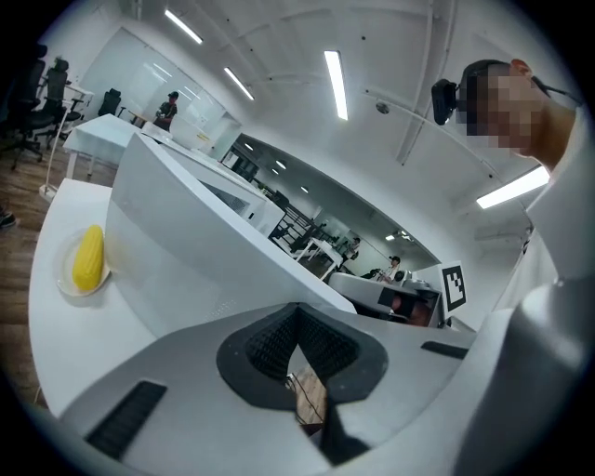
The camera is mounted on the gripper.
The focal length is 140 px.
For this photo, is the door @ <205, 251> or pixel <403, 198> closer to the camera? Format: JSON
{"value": "door @ <205, 251>"}
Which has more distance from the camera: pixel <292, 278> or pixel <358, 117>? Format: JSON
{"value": "pixel <358, 117>"}
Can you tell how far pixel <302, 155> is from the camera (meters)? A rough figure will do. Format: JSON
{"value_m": 3.5}
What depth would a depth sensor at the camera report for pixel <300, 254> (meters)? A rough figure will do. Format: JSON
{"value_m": 3.2}
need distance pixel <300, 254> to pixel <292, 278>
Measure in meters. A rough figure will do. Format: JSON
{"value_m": 3.1}
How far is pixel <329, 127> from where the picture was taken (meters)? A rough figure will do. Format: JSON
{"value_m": 3.1}
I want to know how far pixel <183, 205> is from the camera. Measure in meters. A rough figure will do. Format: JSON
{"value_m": 0.1}
